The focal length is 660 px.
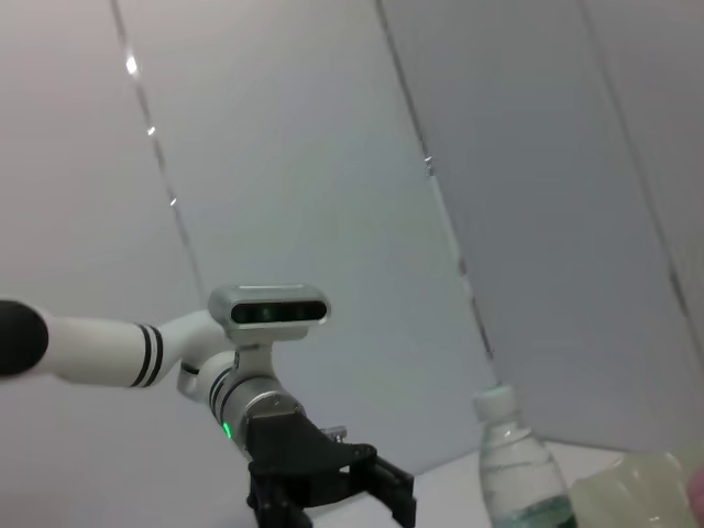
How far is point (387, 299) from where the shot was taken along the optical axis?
3.305 ft

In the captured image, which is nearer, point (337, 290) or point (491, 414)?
point (491, 414)

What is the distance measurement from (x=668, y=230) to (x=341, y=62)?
22.32 inches

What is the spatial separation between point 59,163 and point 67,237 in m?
0.10

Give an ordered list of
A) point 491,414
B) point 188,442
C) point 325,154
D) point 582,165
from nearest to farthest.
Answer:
1. point 491,414
2. point 582,165
3. point 188,442
4. point 325,154

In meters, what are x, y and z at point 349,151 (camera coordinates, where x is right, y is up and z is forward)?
(-0.016, 0.175, 1.018)

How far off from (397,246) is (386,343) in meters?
0.15

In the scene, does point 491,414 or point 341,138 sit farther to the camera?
point 341,138

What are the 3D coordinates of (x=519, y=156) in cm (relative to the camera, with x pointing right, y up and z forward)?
(20.6, 14.0, 85.7)

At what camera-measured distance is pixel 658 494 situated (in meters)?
0.60

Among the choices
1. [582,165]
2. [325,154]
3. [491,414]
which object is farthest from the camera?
[325,154]

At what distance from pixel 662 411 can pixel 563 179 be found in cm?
28.6

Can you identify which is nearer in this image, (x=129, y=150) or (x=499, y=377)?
(x=129, y=150)

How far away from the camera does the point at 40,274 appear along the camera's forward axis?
2.780 feet

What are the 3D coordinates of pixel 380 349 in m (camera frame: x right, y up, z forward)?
(0.031, -0.125, 0.993)

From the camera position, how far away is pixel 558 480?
1.567ft

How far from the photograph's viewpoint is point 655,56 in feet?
2.08

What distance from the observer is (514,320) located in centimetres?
97.0

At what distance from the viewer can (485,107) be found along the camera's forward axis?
0.89 meters

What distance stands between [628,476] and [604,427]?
0.808ft

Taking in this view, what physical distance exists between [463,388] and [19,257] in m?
0.65

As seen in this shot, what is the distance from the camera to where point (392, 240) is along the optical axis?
3.355ft

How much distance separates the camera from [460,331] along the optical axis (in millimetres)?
1042
